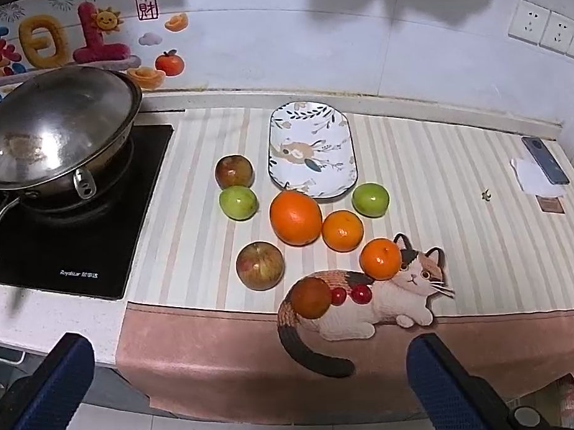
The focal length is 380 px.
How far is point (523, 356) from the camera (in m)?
0.458
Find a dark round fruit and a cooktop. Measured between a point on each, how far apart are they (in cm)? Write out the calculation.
Dark round fruit: at (309, 298), depth ≈ 50.0 cm
Cooktop: at (47, 231), depth ≈ 61.3 cm
Difference in the image plane ≈ 45.1 cm
Depth difference = 61.3 - 50.0 = 11.3 cm
Distance = √(difference in the image plane² + depth difference²) = √(45.1² + 11.3²) = 46.5 cm
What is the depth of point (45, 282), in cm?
55.2
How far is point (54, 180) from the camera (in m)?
0.491
